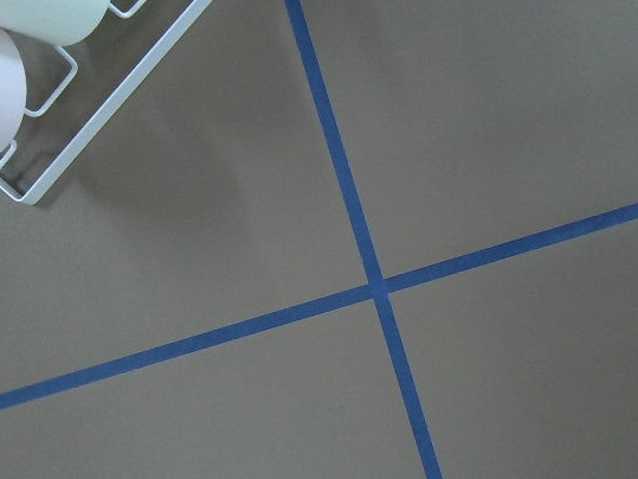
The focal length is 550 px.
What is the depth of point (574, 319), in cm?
35.4
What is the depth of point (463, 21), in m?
0.36
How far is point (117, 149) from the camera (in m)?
0.36
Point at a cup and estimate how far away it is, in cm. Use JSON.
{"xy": [6, 78], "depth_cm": 26.8}
